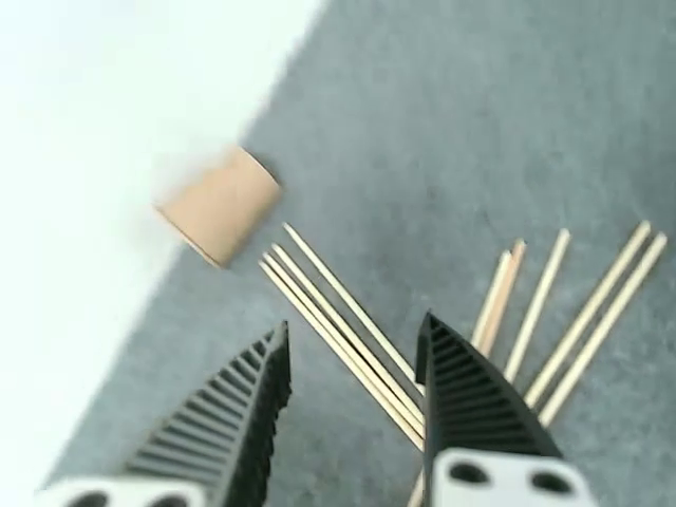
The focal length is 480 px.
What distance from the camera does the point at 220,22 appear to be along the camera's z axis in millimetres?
383

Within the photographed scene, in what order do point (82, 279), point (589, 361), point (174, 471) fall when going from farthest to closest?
point (82, 279), point (589, 361), point (174, 471)

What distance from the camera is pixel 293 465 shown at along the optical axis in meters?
0.303

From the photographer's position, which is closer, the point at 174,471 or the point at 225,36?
the point at 174,471

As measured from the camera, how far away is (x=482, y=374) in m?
0.103

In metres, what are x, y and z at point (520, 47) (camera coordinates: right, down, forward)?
(0.133, -0.141, 0.337)

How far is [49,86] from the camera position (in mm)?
318

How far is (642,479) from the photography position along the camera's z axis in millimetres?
254

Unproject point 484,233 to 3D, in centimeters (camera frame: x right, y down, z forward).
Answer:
(9.9, -1.0, 30.6)

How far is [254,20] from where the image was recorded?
15.68 inches

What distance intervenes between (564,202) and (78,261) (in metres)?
0.357

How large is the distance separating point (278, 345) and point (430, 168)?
0.238m

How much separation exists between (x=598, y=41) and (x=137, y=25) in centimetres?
31.6

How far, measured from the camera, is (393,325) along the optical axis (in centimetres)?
30.4

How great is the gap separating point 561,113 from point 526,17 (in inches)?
3.15

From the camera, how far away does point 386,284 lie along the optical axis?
31.3 cm

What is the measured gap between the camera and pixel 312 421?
30.7 centimetres

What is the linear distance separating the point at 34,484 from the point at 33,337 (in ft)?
0.392

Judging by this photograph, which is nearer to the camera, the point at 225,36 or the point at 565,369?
the point at 565,369

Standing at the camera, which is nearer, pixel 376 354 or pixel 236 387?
pixel 236 387

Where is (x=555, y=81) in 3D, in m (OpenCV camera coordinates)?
(0.152, -0.112, 0.323)

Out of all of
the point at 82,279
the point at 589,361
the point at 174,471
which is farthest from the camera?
the point at 82,279

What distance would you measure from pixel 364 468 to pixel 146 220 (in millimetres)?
257
